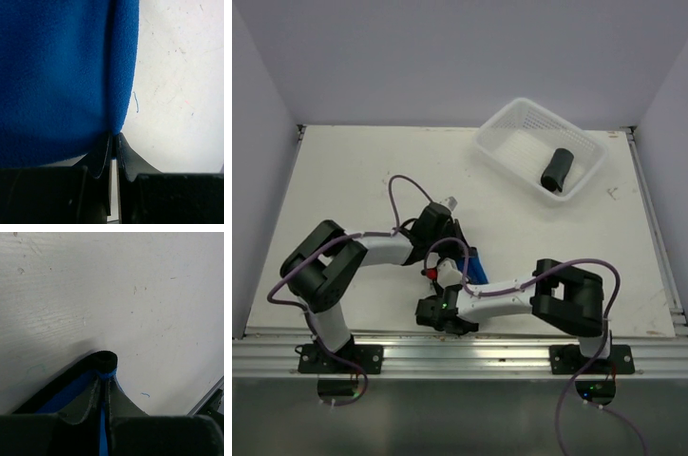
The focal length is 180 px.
From where the picture was taken, the table @ 103,288 is about 143 mm away.
From the viewpoint of this photo, the blue towel @ 70,393 is 130 mm away.
For the spot at 180,391 versus the spot at 6,360, closer to the camera is the spot at 6,360.
Looking at the spot at 93,328 and the spot at 6,387, the camera sits closer to the spot at 6,387.
The z-distance from the camera to the spot at 101,380 is 127 mm.
Measured in 3D, the distance from the spot at 6,387 to the blue towel @ 70,393 is 41 mm.
The depth of the spot at 26,269 is 104 mm.
Taking depth into account, the table @ 103,288 and the spot at 180,391 are 241 mm apart.
